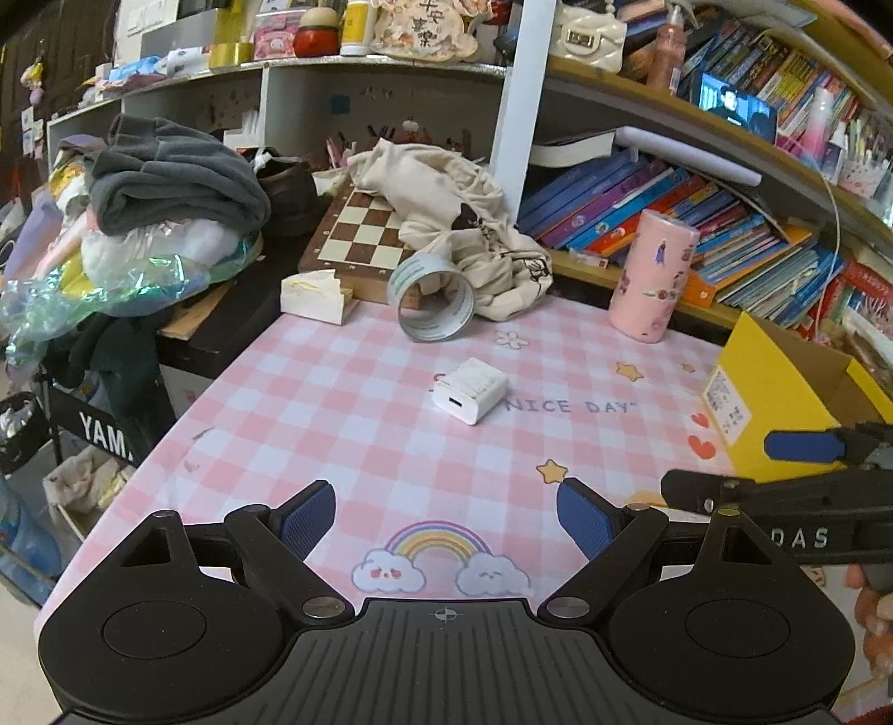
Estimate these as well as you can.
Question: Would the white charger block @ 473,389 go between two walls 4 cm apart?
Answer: no

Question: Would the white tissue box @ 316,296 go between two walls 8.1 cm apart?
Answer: yes

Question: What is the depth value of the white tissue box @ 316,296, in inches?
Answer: approximately 16.7 in

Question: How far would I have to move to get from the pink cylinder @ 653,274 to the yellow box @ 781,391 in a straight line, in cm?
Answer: approximately 22.9 cm

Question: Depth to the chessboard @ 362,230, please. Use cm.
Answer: approximately 47.6 cm

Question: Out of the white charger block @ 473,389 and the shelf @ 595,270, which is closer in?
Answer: the white charger block

